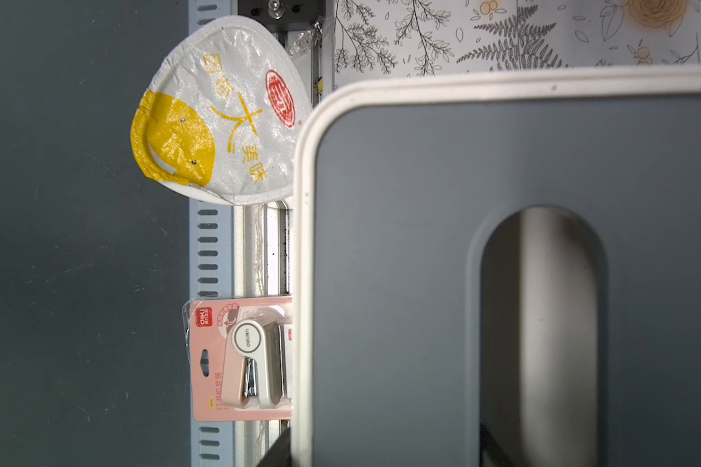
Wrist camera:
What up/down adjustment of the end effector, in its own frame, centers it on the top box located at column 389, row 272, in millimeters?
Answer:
up: 50 millimeters
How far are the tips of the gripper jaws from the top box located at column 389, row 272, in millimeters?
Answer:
50 millimeters
